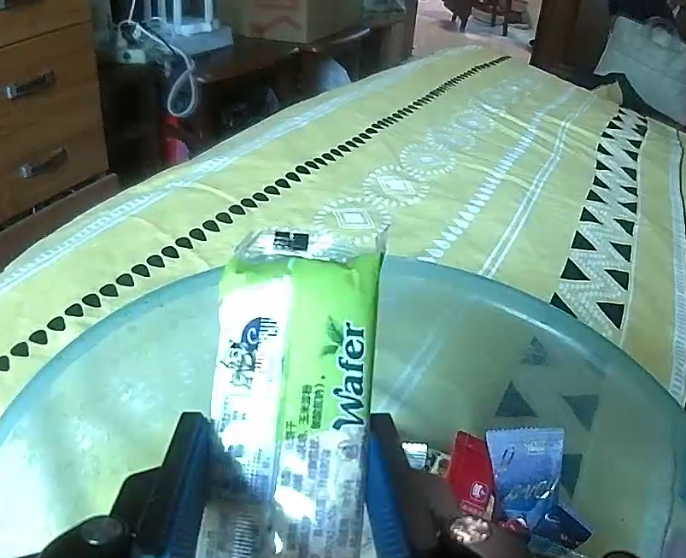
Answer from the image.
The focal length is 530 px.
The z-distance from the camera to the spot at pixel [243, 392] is 115 mm.
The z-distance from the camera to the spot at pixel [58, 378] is 197 mm.
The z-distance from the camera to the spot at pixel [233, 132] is 1355 mm.
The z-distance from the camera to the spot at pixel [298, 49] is 1430 mm.
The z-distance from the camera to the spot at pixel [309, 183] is 579 mm.
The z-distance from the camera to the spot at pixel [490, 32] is 3971 mm.
